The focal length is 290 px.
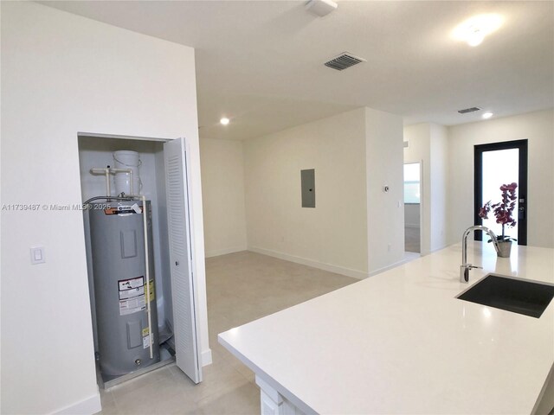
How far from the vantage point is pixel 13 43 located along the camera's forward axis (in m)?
1.75

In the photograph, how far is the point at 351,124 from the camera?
4695 mm

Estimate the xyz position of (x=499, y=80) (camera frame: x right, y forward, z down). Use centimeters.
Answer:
(266, 352, -152)

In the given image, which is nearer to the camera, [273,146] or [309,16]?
[309,16]

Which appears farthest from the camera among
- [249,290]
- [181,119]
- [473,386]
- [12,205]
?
[249,290]

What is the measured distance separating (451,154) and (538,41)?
4084 mm

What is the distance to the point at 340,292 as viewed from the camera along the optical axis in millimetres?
1727

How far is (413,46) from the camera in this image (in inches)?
100

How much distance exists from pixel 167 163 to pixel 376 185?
345 centimetres

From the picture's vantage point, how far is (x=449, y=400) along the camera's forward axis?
33.6 inches

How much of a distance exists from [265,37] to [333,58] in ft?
2.40

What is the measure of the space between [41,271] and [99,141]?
55.0 inches

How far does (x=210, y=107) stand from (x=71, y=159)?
259 centimetres

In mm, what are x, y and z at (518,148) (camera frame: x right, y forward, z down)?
(4451, 5426, -1095)

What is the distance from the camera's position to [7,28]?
1737mm

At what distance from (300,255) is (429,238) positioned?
2644mm

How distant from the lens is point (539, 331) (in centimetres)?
124

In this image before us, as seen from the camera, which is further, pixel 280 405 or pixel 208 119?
pixel 208 119

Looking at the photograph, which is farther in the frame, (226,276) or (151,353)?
(226,276)

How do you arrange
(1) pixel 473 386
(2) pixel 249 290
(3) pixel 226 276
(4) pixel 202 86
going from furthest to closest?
(3) pixel 226 276 → (2) pixel 249 290 → (4) pixel 202 86 → (1) pixel 473 386

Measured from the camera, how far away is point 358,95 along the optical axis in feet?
12.8

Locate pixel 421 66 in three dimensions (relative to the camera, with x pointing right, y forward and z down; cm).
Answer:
(148, 300, -144)

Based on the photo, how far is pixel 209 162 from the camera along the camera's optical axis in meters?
6.58
